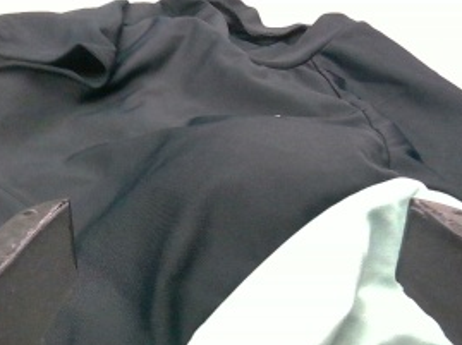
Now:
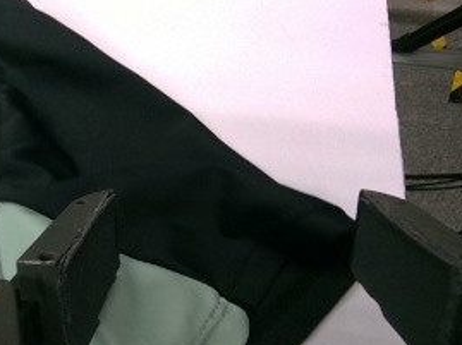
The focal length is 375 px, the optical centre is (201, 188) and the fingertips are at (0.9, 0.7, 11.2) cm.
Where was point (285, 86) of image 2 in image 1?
out of view
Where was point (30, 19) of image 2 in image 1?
[381, 44]
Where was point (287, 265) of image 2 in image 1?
out of view
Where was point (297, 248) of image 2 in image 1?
out of view
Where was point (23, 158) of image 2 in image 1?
[412, 157]
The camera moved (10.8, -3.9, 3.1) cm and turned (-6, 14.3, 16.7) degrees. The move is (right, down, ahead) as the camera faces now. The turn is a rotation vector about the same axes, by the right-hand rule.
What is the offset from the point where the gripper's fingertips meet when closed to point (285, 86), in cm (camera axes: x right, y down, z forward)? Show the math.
Same point in image 1: out of view, so can't triangulate
Depth: about 18.6 cm
Right of the camera = (x - centre x) * depth / focal length = (285 - 201) * 18.6 / 375 = 4.2 cm
Down from the camera = (y - centre y) * depth / focal length = (86 - 188) * 18.6 / 375 = -5.1 cm
From the fingertips = (right, down, depth) - fingertips = (4.2, -5.1, 18.6) - (0.9, 0.7, 11.2) = (3.3, -5.8, 7.4) cm
Between the fingers? no
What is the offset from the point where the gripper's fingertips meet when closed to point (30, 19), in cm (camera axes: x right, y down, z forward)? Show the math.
Same point in image 1: (381, 44)
Lens distortion: small
Corrected for the turn = (381, 44) rotated by (6, -14.3, -16.7) degrees = (231, -23)
Disparity in x = 231 - 30 = 201 px
Pixels from centre = 231 - 201 = 30 px
Depth = (focal length * move right - pixels from centre * move ahead) / disparity = (375 * 10.8 - 30 * 3.1) / 201 = (4050 - 93) / 201 = 3957 / 201 = 19.7 cm
Right of the camera: about -9.1 cm
Down from the camera: about -9.0 cm
From the fingertips = (right, down, depth) - fingertips = (-9.1, -9.0, 19.7) - (0.9, 0.7, 11.2) = (-10.0, -9.7, 8.5) cm
Between the fingers? no
